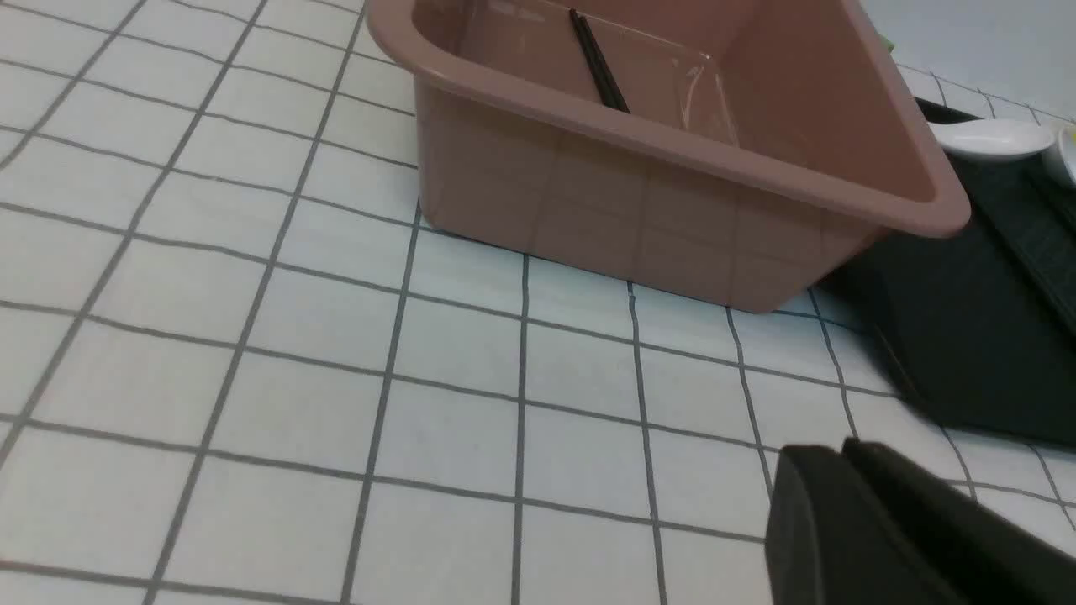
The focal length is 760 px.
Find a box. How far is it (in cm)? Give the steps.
Pixel: (672, 209)
Edge pixels: (418, 156), (945, 156)
Size in the image = 945 - 418 = 527 px
True size ≈ 21.3 cm
Distance = focal length × true size / size in the image = 760 × 21.3 / 527 = 30.7 cm
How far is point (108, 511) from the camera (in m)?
0.20
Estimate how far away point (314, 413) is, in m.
0.24
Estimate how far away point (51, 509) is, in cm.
19.9
